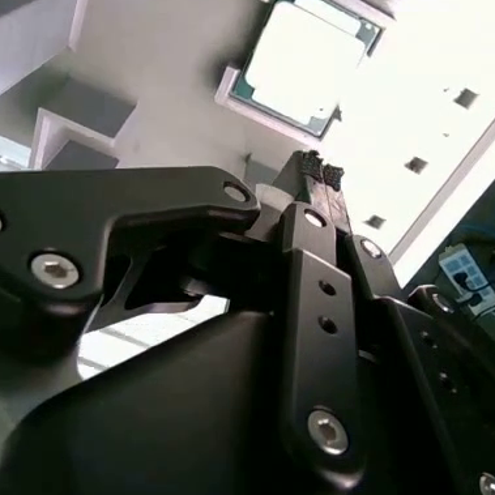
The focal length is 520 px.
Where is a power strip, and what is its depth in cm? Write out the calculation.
Position in the image: (456, 260)
Endpoints: (455, 288), (482, 271)
Size in the image = √((482 - 455)² + (288 - 271)²) = 32 px
Physical size ≈ 7.7 cm
Depth = focal length · physical size / size in the image = 520 · 7.7 / 32 = 125.1 cm
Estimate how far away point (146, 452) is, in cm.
6.3
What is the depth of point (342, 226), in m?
0.143
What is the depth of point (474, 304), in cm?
138.1
